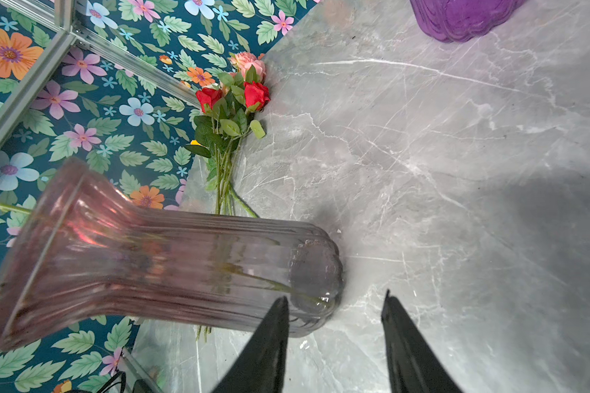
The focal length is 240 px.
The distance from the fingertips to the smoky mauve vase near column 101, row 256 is 122 mm.
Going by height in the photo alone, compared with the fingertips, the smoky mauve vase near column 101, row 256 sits higher.
